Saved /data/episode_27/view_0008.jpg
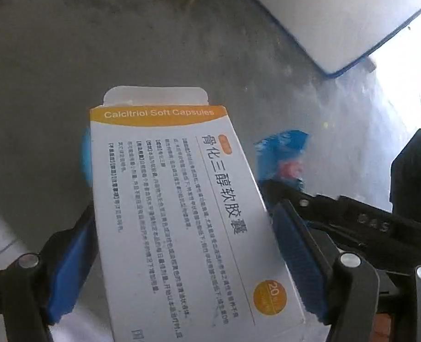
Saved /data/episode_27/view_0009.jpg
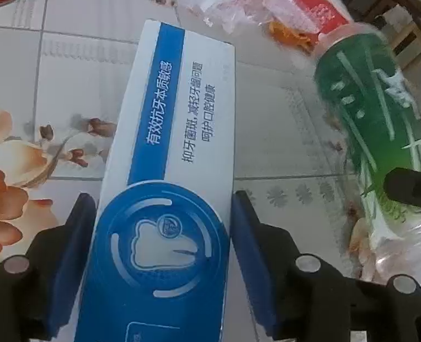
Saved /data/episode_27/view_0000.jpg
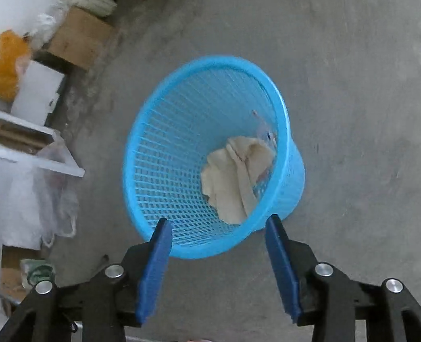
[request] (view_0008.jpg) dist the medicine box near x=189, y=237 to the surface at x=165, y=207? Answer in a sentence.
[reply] Taking depth into account, the medicine box near x=189, y=237 and the surface at x=165, y=207 are 15 millimetres apart.
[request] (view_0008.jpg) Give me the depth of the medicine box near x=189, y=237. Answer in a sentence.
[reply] The distance from the camera to the medicine box near x=189, y=237 is 105 millimetres.
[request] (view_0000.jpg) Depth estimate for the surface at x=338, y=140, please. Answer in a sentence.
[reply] The camera is separated from the surface at x=338, y=140 by 385 millimetres.
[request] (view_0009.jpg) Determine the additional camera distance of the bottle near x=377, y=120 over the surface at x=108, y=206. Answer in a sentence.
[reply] The bottle near x=377, y=120 is farther from the camera than the surface at x=108, y=206 by 96 millimetres.
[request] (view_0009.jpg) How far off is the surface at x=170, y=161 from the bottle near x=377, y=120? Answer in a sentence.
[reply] A string stretched from the bottle near x=377, y=120 to the surface at x=170, y=161 would measure 149 millimetres.
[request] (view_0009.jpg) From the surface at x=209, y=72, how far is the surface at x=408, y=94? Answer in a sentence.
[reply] Taking depth into account, the surface at x=209, y=72 and the surface at x=408, y=94 are 149 millimetres apart.
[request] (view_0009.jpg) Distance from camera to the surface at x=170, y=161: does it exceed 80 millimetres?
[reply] Yes
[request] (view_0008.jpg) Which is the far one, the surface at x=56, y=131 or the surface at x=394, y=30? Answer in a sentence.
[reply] Between the surface at x=56, y=131 and the surface at x=394, y=30, the more distant from the lens is the surface at x=394, y=30.
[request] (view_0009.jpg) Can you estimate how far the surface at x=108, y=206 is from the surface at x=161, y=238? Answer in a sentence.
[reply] The real-world distance between the surface at x=161, y=238 and the surface at x=108, y=206 is approximately 20 millimetres.
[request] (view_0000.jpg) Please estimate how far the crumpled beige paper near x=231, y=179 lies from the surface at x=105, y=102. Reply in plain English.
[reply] Straight-line distance, the crumpled beige paper near x=231, y=179 to the surface at x=105, y=102: 741 millimetres.
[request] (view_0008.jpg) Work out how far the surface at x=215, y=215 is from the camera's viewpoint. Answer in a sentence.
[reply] The estimated depth of the surface at x=215, y=215 from the camera is 112 millimetres.
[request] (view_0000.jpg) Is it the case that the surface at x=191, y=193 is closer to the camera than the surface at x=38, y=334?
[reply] No
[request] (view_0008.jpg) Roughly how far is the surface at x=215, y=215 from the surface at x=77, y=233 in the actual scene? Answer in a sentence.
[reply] Measured in 3D, the distance from the surface at x=215, y=215 to the surface at x=77, y=233 is 53 millimetres.
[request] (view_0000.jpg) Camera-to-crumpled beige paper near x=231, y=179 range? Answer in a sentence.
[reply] The crumpled beige paper near x=231, y=179 lies at roughly 420 millimetres from the camera.
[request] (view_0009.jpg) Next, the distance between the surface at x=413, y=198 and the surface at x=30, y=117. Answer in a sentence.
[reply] The distance from the surface at x=413, y=198 to the surface at x=30, y=117 is 209 millimetres.
